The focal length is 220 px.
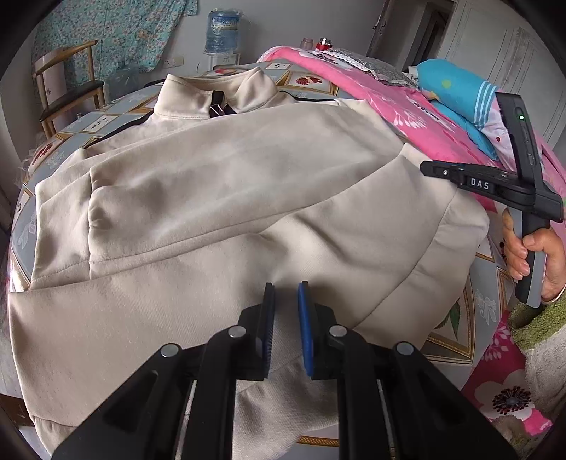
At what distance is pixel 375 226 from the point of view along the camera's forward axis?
0.162m

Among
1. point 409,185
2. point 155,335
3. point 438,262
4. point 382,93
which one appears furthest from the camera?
point 382,93

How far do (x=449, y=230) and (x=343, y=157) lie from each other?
0.139 meters

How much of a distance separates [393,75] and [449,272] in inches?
40.06

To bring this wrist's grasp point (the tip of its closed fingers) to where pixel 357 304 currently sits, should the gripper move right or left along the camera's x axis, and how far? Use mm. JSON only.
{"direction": "right", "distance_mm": 47}

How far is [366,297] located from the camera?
13.0 cm

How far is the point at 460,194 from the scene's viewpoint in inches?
8.01

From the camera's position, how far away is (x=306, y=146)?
219mm

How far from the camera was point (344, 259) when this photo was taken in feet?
0.460

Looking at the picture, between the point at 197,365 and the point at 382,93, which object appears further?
the point at 382,93

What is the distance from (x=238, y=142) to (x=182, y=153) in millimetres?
58

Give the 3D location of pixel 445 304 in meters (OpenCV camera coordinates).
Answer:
(0.131, 0.053, 0.134)

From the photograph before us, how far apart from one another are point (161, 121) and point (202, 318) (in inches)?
10.22

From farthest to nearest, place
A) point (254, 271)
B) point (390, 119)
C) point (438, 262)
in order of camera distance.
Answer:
point (390, 119), point (438, 262), point (254, 271)

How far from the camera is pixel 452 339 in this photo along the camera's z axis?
5.31 inches

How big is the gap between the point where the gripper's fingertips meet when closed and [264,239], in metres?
0.037

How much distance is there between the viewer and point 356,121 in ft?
0.910

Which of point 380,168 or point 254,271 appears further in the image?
point 380,168

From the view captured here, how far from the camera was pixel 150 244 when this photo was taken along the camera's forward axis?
11.6cm

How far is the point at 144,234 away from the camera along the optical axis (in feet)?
0.399

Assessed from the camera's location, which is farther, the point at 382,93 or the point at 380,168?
the point at 382,93

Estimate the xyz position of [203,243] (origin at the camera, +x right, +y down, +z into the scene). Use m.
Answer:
(-0.048, 0.003, 0.126)

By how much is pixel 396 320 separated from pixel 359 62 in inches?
34.85

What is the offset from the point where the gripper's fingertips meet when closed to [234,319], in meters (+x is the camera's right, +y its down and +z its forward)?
(-0.025, 0.007, -0.025)

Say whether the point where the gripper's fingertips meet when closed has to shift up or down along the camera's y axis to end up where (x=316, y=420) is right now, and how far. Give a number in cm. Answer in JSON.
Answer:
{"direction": "down", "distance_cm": 5.8}

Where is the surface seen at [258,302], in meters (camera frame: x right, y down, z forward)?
(-0.014, 0.035, 0.115)

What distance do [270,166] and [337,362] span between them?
165 mm
